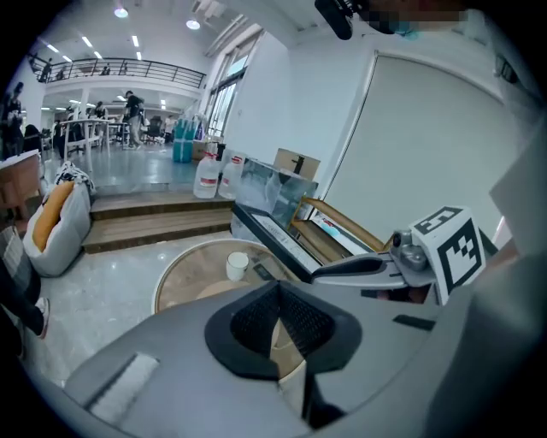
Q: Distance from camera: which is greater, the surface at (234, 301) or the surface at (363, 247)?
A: The surface at (363, 247)
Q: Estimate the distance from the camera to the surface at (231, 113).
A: 213.3 cm
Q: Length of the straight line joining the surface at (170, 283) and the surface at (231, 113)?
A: 298.3 cm
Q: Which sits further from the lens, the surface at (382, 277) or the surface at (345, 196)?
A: The surface at (345, 196)
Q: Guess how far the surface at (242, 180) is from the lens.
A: 110.9 cm
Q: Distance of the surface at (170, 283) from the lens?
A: 33.9 cm
